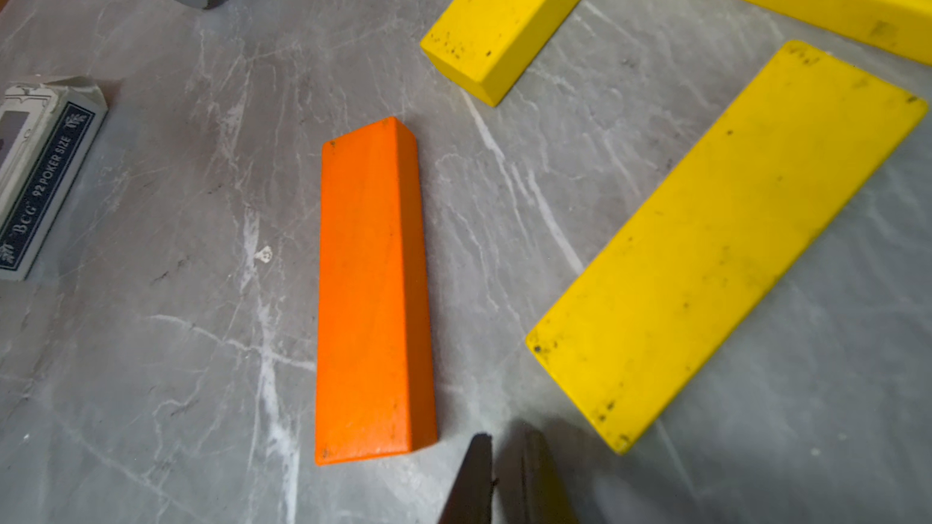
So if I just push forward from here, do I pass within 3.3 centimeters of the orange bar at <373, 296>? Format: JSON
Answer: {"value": false}
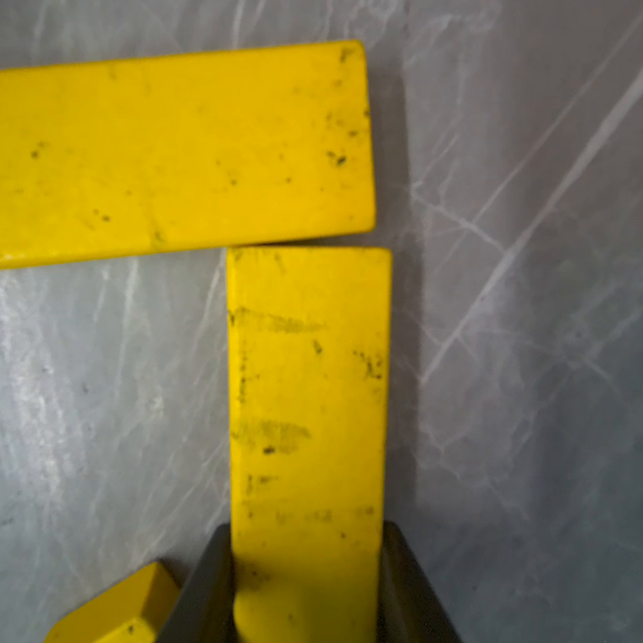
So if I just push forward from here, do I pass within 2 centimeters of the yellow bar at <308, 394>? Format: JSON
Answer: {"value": false}
